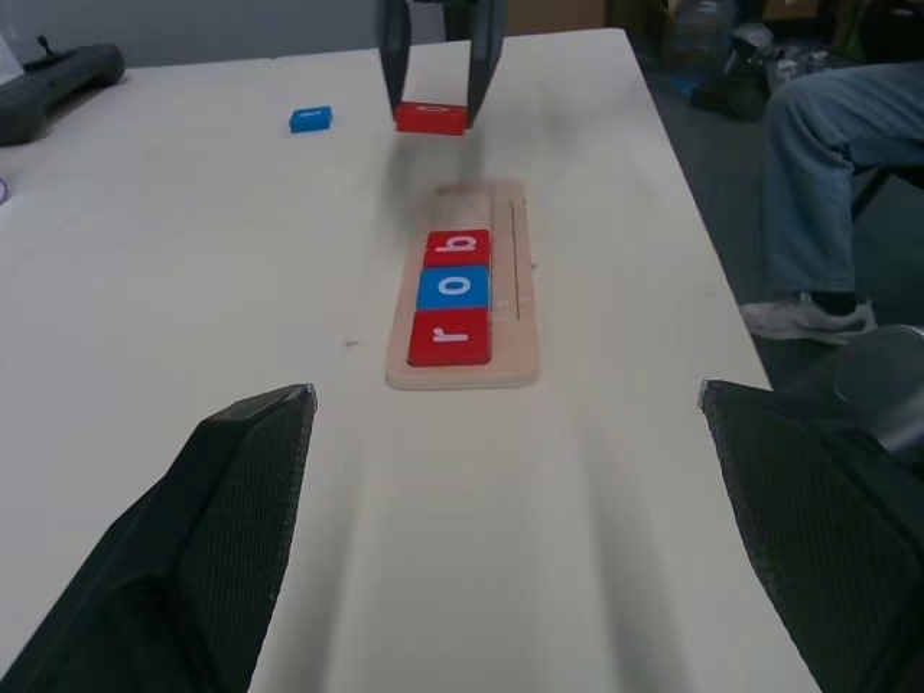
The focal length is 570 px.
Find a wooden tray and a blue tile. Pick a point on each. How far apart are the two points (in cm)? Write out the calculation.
Wooden tray: at (493, 205), depth ≈ 33.0 cm
Blue tile: at (448, 288), depth ≈ 26.1 cm
Gap in the image plane ≈ 6.0 cm
Depth gap = 33.0 − 26.1 = 6.9 cm
Straight-line distance = √(gap in the image plane² + depth gap²) = √(6.0² + 6.9²) = 9.1 cm
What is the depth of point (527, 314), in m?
0.252
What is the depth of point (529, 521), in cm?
18.0
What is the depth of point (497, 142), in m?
0.404
